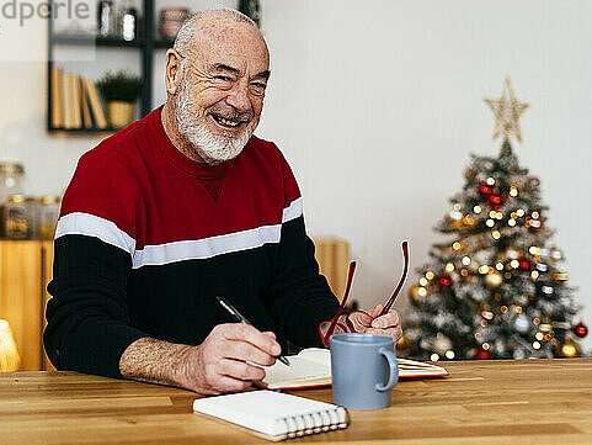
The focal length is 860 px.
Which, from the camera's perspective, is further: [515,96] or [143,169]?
[515,96]

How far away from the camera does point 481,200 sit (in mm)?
3582

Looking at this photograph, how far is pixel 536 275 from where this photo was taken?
3.51m

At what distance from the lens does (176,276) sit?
1832 millimetres

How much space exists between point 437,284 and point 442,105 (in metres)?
1.03

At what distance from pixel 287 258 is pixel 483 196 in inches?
67.0

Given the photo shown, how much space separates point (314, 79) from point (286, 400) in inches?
118

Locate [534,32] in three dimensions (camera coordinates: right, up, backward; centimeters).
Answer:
(118, 94, -426)

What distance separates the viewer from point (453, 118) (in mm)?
4188

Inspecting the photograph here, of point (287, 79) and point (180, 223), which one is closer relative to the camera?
point (180, 223)

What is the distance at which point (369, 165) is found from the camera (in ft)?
13.6

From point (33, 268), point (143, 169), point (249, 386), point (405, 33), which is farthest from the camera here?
point (405, 33)

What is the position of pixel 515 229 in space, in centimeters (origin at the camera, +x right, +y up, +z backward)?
(90, -3, -353)

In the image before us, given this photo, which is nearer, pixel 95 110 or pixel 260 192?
pixel 260 192

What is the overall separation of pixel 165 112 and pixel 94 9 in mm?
2052

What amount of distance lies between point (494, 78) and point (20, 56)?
223cm

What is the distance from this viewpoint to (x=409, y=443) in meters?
1.08

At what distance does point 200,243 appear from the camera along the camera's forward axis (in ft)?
6.12

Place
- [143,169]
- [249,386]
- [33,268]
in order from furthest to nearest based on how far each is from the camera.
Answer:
[33,268] → [143,169] → [249,386]

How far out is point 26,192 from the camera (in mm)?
3803

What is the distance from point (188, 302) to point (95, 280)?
11.8 inches

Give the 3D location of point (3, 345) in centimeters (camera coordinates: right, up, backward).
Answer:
(-110, -46, -320)

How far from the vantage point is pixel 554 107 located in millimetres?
4311
